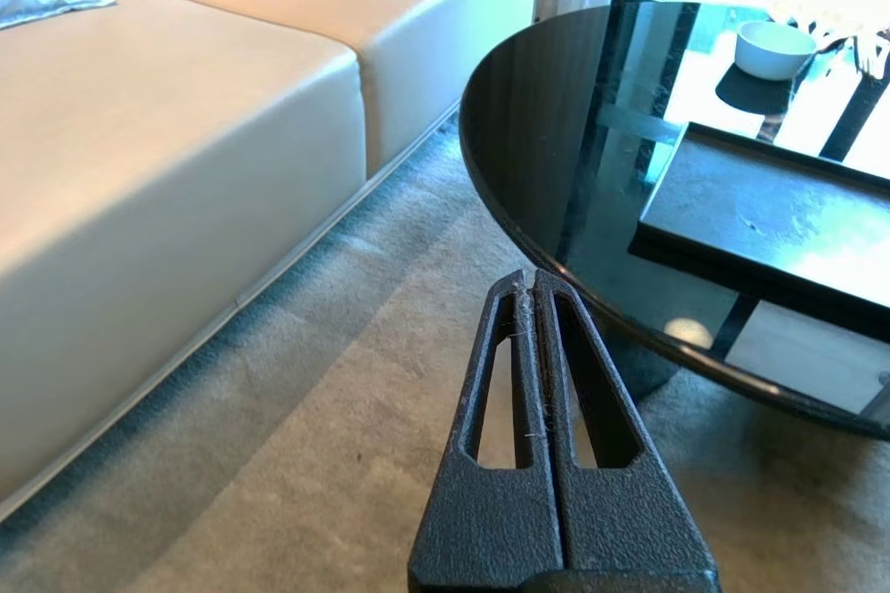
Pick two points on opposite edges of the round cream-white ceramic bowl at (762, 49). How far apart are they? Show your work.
Actual span ≈ 10.4 cm
Opposite edges: (736, 44), (807, 58)
Apparent span = √((807 − 736)² + (58 − 44)²) = 72 px
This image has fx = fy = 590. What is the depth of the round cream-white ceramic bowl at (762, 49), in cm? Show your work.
Depth = focal length × actual span ÷ apparent span = 590 × 10.4 ÷ 72 = 85.2 cm
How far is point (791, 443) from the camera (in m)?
0.964
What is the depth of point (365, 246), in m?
1.238
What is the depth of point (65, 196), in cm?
62.8
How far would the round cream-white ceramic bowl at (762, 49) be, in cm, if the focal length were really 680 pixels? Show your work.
Depth = focal length × actual span ÷ apparent span = 680 × 10.4 ÷ 72 = 98.2 cm
